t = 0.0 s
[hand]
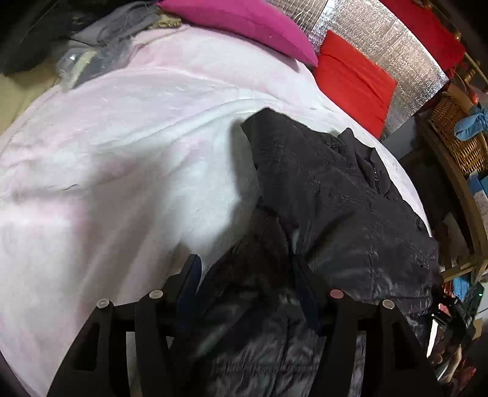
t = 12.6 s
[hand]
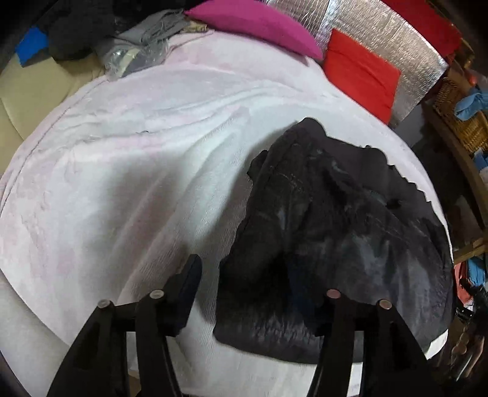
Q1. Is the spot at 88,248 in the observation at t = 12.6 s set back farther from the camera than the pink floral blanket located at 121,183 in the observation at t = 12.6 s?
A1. No.

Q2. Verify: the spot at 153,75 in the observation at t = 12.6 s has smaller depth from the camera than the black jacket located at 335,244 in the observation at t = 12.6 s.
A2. No.

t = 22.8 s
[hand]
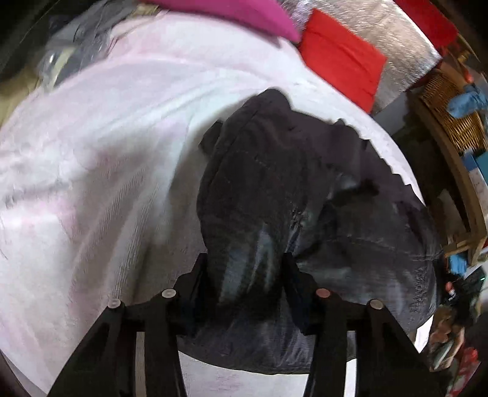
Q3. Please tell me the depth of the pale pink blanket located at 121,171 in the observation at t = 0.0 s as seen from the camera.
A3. 143 mm.

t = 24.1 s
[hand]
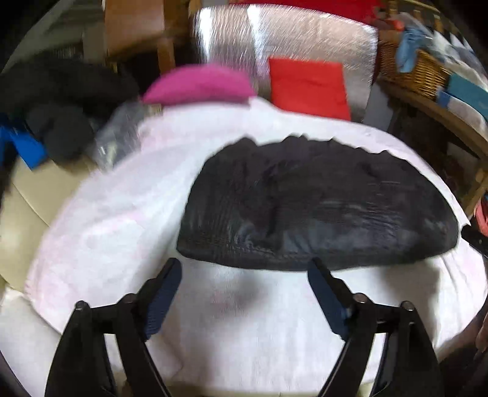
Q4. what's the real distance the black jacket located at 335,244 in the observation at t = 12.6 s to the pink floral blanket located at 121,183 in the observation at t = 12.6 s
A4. 203 mm.

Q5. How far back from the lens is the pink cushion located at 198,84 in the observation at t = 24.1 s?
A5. 495 mm.

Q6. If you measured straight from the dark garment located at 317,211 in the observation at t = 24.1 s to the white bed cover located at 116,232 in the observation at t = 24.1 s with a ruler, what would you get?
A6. 309 mm.

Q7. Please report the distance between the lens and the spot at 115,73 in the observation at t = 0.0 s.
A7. 231 mm.

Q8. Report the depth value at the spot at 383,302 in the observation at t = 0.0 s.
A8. 60 mm.

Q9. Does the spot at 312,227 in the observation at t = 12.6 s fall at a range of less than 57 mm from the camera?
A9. No.

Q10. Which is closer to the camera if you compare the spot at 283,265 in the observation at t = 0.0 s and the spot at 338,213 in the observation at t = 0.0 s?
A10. The spot at 283,265 in the observation at t = 0.0 s.

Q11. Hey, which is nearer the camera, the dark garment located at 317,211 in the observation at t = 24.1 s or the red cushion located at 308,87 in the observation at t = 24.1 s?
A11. The dark garment.

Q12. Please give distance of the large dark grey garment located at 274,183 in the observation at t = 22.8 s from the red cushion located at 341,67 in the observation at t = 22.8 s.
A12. 696 mm.

